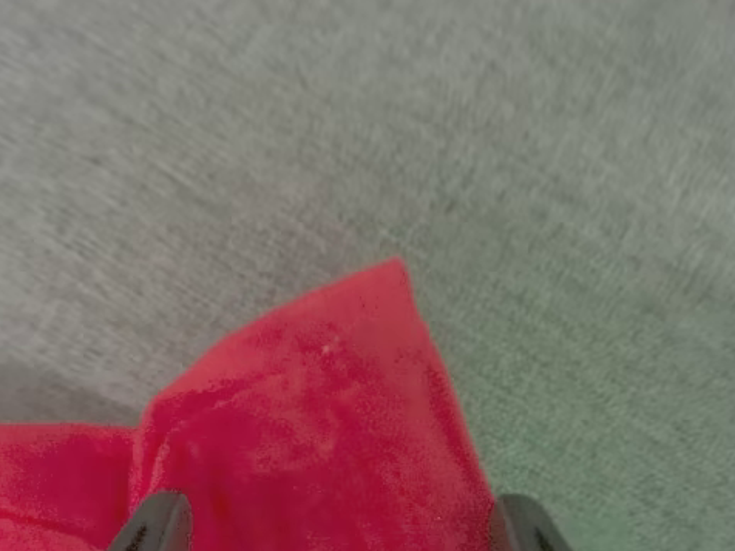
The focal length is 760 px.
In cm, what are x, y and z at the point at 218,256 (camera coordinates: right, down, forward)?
(-2.5, -0.3, 13.0)

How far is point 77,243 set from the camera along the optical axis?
12.8 cm

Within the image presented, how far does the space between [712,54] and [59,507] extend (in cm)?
12.8

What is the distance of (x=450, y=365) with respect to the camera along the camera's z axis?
125mm

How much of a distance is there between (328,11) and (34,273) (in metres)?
0.067

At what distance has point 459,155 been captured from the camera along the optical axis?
133 mm

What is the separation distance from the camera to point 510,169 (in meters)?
0.132

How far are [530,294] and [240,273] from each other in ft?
0.159

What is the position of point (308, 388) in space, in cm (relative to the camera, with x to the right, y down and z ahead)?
(-0.9, 1.7, 11.1)

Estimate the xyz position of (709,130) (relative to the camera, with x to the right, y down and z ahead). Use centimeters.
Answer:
(5.7, -2.4, 13.4)

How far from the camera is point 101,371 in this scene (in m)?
0.125

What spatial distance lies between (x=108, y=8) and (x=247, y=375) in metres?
0.071

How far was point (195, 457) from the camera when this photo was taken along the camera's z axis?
4.25 inches

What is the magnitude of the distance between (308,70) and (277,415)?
0.201ft

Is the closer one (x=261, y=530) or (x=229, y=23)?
(x=261, y=530)

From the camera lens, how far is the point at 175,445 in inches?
4.24

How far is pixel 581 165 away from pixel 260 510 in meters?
0.077

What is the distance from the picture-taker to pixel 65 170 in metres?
0.130

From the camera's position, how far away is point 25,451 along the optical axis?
0.351 ft
